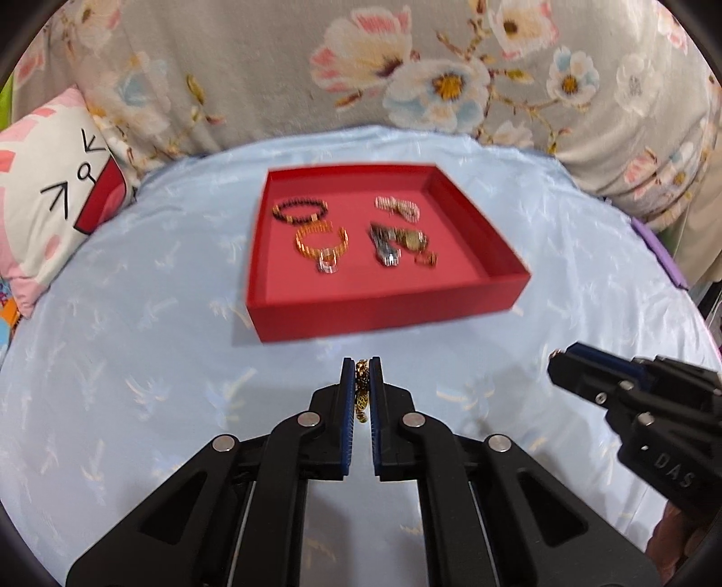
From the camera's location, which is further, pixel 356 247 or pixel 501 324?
pixel 356 247

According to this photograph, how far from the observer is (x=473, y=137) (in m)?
0.526

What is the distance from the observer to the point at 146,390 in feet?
0.559

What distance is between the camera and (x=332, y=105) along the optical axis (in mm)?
438

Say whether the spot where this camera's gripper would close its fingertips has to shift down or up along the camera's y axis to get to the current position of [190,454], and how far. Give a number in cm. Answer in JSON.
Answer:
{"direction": "down", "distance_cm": 8.0}

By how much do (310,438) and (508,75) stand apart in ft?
2.135

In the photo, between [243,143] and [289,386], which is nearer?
[289,386]

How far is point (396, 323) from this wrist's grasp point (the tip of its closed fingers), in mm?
101

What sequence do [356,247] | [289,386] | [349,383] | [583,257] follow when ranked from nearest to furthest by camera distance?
[349,383] < [289,386] < [356,247] < [583,257]

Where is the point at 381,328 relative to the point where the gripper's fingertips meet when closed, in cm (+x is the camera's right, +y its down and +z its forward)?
(1.7, -0.5, 9.8)

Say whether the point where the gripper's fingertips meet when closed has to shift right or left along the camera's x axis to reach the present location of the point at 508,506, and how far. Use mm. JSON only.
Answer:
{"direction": "right", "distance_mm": 33}

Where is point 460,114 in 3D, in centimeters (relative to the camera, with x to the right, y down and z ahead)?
(20.9, -37.7, 47.4)

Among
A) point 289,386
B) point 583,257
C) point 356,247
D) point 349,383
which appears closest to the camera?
point 349,383

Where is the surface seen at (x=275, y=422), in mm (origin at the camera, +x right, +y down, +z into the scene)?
(-60, 90, 172)

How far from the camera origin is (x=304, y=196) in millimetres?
371

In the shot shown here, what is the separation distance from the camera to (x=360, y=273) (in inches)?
10.89

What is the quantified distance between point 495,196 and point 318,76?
1.221 ft

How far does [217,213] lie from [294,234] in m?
0.137

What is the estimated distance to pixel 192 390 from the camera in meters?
0.179

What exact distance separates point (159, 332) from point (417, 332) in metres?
0.240

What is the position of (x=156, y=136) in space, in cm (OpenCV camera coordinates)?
(-41.6, -31.8, 38.1)

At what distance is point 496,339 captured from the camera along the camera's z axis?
9.08 inches

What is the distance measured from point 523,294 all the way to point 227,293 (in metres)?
0.312

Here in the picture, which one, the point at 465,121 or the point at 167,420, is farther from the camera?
the point at 465,121

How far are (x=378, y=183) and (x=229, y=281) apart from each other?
247mm

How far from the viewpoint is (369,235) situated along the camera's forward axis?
12.52 inches

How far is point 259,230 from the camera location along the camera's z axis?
0.248 metres
